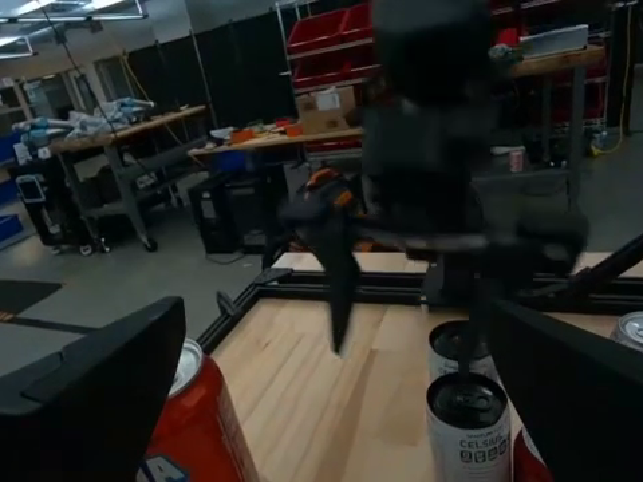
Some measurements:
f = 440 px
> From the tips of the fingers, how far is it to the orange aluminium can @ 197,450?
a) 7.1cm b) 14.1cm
b
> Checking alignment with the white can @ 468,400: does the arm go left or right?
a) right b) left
a
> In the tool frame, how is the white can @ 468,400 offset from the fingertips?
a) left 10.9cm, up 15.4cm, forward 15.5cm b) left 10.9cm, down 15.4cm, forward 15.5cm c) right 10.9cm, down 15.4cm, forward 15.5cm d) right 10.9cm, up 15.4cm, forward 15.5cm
c
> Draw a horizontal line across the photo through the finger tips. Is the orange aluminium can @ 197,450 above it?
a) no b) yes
a
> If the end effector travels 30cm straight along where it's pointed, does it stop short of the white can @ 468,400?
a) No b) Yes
a
